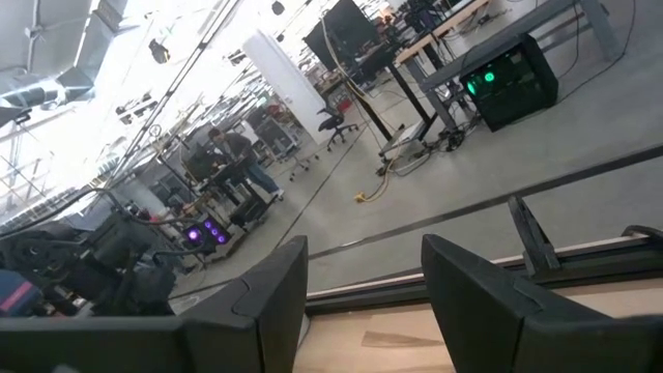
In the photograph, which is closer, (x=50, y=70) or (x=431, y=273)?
(x=431, y=273)

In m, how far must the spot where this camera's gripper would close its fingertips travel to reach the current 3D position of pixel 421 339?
0.248

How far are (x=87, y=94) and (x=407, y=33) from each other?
386.4 cm

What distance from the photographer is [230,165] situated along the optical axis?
14.515 ft

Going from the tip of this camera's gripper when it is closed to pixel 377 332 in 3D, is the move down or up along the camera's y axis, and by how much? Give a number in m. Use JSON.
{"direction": "down", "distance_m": 0.136}

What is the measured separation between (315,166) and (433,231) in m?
3.196

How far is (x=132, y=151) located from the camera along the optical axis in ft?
14.737

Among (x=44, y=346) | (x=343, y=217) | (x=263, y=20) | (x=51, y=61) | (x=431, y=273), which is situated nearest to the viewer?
(x=44, y=346)

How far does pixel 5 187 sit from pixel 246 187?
270.7 cm

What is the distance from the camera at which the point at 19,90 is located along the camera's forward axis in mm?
3345

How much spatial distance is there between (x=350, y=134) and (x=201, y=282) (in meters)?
2.723

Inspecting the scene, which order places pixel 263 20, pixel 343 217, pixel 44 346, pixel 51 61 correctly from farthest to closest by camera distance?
pixel 263 20 > pixel 51 61 > pixel 343 217 > pixel 44 346

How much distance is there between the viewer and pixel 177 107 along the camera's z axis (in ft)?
15.252

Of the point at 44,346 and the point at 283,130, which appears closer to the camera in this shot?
the point at 44,346

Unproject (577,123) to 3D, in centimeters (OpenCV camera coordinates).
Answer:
(139.8, -36.5, 190.0)

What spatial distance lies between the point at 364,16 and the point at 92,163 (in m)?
3.849

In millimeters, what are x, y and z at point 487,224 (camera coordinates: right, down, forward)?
(798, 189, 1727)

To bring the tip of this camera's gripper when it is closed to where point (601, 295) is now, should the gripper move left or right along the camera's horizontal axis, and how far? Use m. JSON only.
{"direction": "right", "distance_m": 0.180}

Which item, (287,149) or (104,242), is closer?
(104,242)

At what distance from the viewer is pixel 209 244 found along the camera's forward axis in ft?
13.608

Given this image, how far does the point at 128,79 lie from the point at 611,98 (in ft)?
16.885

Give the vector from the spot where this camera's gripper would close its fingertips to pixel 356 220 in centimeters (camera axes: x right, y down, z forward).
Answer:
(19.2, 25.2, 270.6)

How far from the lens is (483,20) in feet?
10.722

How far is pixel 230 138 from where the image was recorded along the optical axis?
462.9 centimetres

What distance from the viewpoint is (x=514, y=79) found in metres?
2.258

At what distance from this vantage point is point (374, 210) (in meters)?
2.751

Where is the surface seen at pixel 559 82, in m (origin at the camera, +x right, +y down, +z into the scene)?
(1.645, -0.762, 2.409)
